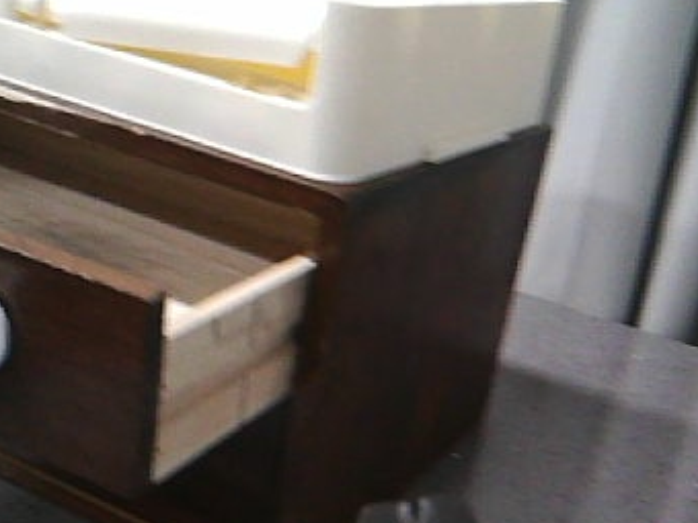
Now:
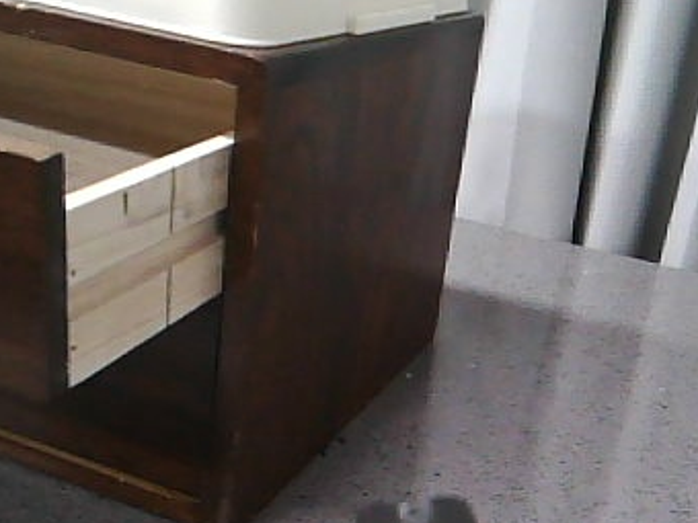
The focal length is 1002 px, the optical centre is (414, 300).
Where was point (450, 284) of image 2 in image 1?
[502, 362]
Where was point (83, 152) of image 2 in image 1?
[171, 241]
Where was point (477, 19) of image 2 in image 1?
[545, 132]
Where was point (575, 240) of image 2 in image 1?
[632, 323]
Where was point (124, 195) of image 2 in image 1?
[214, 322]
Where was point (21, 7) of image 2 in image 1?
[139, 132]
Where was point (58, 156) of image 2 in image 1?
[161, 294]
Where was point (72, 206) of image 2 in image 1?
[171, 335]
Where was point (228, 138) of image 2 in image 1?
[309, 260]
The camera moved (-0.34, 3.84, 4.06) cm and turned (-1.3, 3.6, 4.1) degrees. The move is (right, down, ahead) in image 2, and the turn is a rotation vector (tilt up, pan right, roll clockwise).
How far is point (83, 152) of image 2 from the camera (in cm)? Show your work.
Match in image 1: (171, 241)
Lens distortion: small
Without the rotation = (171, 241) rotated by (1.3, -3.6, -4.1) degrees = (98, 237)
Shift in y = 237 - 152 = 85 px
Pixels from centre = 237 - 300 = -63 px
Depth = (focal length * move down - pixels from centre * move ahead) / shift = (1002 * 3.84 - (-63) * 4.06) / 85 = (3847.68 - (-255.78)) / 85 = 4103.46 / 85 = 48.3 cm
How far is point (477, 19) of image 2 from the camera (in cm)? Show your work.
Match in image 1: (545, 132)
Lens distortion: small
Without the rotation = (545, 132) rotated by (1.3, -3.6, -4.1) degrees = (469, 103)
Shift in y = 103 - 19 = 84 px
Pixels from centre = 103 - 300 = -197 px
Depth = (focal length * move down - pixels from centre * move ahead) / shift = (1002 * 3.84 - (-197) * 4.06) / 84 = (3847.68 - (-799.82)) / 84 = 4647.5 / 84 = 55.3 cm
